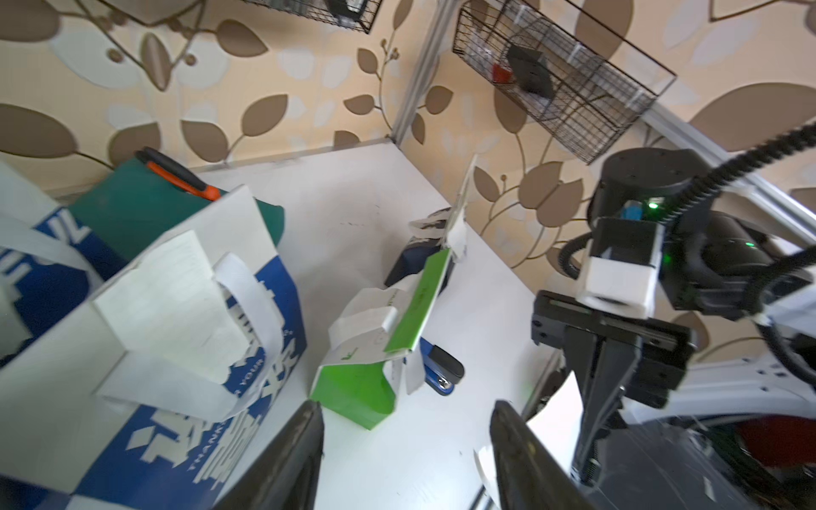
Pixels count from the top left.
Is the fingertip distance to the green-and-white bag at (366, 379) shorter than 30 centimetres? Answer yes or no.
yes
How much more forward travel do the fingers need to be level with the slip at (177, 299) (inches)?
Estimated 4.2 inches.
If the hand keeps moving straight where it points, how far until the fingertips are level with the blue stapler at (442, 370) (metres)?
Around 0.269 metres forward.
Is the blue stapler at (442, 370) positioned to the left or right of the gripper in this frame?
That's right.
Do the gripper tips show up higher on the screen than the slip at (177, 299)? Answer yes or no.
No.
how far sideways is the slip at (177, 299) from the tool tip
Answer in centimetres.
About 16.5 centimetres left, I think.
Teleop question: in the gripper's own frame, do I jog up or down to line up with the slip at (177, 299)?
You'd move down.
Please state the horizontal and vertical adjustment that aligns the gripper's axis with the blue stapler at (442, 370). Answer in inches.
Move 2.3 inches right and 10.9 inches down.
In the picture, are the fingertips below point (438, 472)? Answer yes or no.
No.
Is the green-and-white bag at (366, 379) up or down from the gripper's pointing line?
Move the gripper down.
